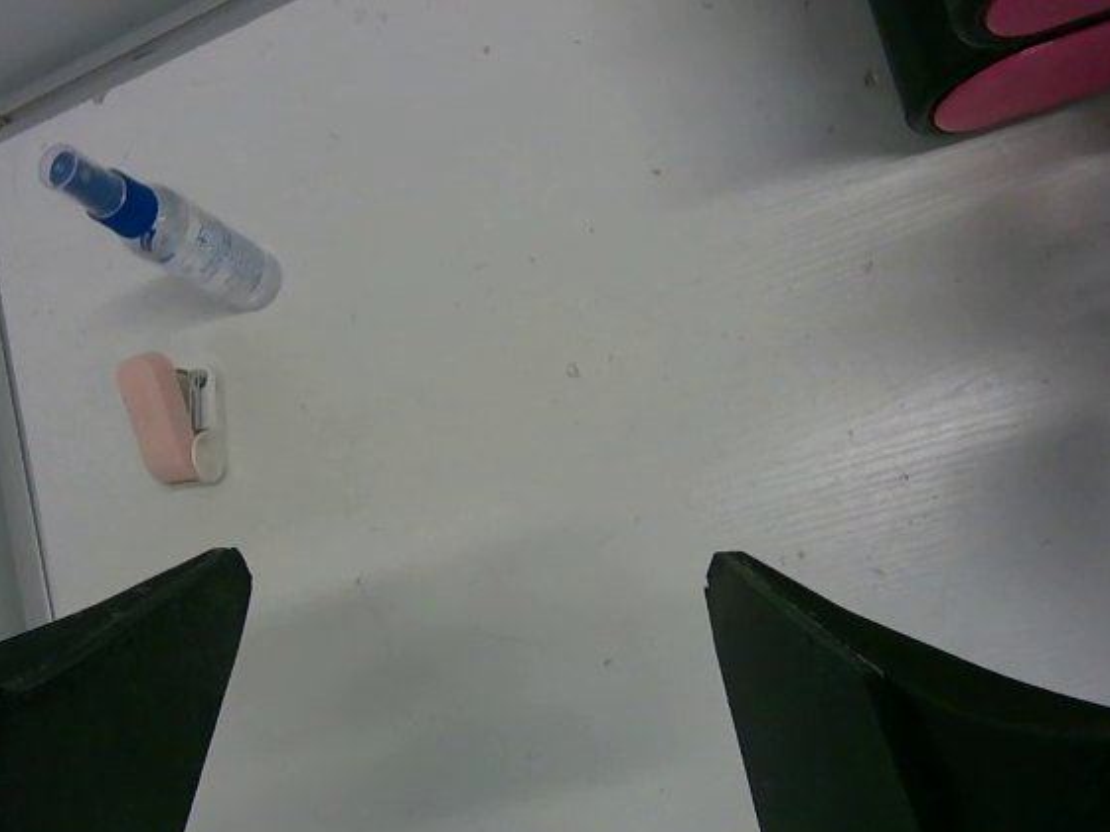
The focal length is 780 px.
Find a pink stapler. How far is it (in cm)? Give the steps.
Pixel: (172, 404)
Edges: (165, 356), (179, 484)
Size in pixels = sqrt((179 - 165)^2 + (484 - 356)^2) = 129 px
Physical size ≈ 6.1 cm
Distance = focal length * physical size / size in pixels = 780 * 6.1 / 129 = 36.9 cm
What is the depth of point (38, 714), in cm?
8.4
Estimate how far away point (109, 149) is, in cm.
43.0
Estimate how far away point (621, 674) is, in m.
0.337
